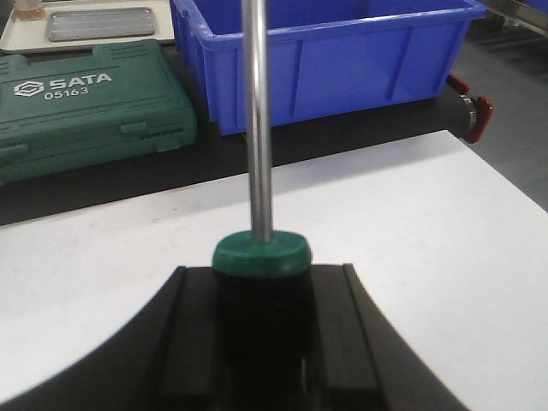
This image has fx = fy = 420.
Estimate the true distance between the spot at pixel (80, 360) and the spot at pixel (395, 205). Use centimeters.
Roughly 62 centimeters
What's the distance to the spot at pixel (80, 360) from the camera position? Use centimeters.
Roughly 7 centimeters
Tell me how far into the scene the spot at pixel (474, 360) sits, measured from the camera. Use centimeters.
Roughly 47 centimeters
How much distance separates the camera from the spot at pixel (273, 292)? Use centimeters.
Roughly 10 centimeters
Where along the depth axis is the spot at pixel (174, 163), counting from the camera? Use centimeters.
Roughly 66 centimeters
